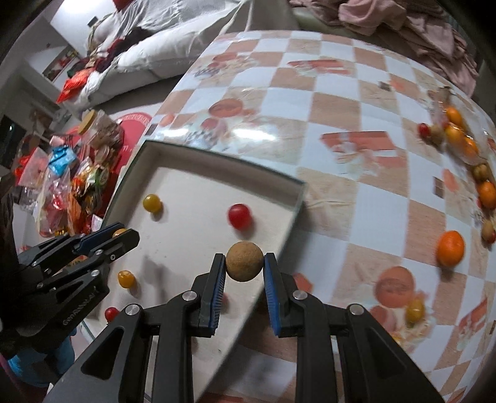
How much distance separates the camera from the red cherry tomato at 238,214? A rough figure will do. Approximately 7 inches.
